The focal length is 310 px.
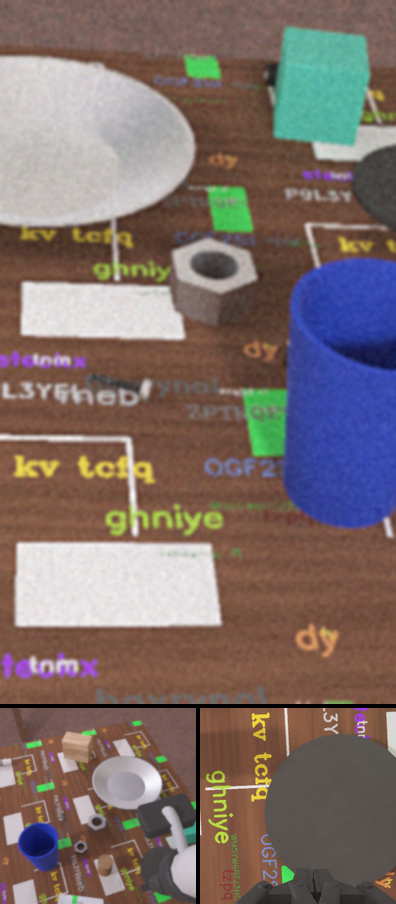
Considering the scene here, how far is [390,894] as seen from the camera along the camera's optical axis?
0.22 meters

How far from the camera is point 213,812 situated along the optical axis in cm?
20.3

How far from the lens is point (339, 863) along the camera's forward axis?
0.683 ft

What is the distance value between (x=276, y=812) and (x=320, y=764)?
0.140 feet

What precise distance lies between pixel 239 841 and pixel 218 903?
0.04 m

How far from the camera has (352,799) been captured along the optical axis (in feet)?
0.69

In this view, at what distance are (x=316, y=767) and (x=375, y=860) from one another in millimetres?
74

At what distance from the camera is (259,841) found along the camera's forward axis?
0.677 feet

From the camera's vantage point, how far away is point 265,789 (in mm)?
206

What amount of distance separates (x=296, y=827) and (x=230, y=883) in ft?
0.18

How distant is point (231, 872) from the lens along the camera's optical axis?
20.4 cm

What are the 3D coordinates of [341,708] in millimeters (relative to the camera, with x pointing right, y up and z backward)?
(29, 66, -212)

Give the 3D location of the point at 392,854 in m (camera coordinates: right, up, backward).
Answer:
(0.064, -0.033, -0.212)

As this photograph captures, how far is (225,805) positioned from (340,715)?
98 mm

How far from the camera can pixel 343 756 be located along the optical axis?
208mm

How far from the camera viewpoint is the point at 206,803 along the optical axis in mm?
202

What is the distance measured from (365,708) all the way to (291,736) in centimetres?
5.4

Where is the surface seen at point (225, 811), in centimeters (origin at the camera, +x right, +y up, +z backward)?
(-4.7, -0.4, -20.4)
